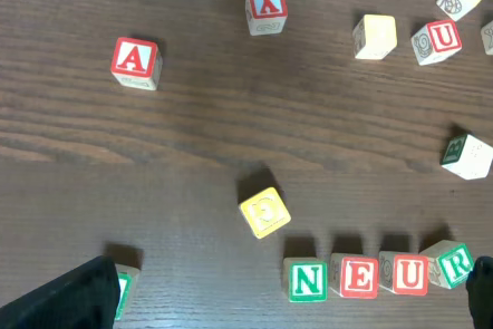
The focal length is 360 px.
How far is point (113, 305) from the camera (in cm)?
9.5
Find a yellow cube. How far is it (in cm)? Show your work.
Pixel: (375, 30)
Opposite edges: (374, 15), (374, 59)
Apparent span = 59 - 15 = 44 px
True span ≈ 4.0 cm
Distance = focal length * true span / apparent span = 360 * 4.0 / 44 = 32.7 cm
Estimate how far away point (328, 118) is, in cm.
33.2
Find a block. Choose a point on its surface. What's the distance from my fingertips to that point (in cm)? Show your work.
Where the fingertips would meet: at (286, 278), depth ≈ 9.5 cm
Block: at (263, 210), depth ≈ 27.9 cm
Forward = object depth - fingertip depth = 27.9 - 9.5 = 18.4 cm
Right of the fingertips ≈ -2.0 cm
Down from the fingertips ≈ 1.2 cm
Straight-line distance = sqrt(forward^2 + right^2 + down^2) = sqrt(18.4^2 + (-2.0)^2 + 1.2^2) = 18.5 cm
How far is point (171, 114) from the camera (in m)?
0.306
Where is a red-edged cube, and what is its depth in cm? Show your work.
Pixel: (353, 279)
Opposite edges: (354, 255), (354, 298)
Apparent span = 298 - 255 = 43 px
True span ≈ 3.2 cm
Distance = focal length * true span / apparent span = 360 * 3.2 / 43 = 26.8 cm
